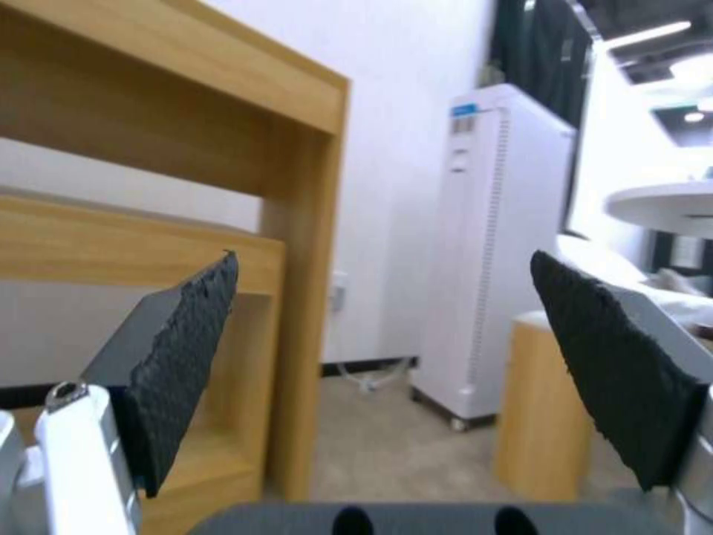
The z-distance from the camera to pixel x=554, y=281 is 0.12 meters.
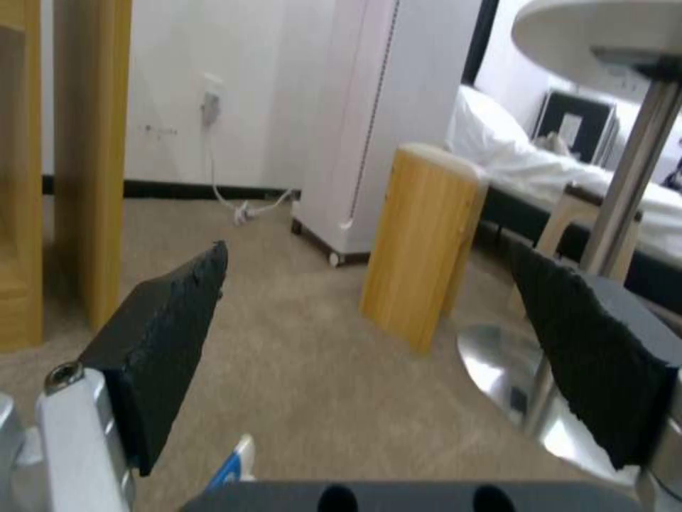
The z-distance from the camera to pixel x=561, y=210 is 1.46 meters.
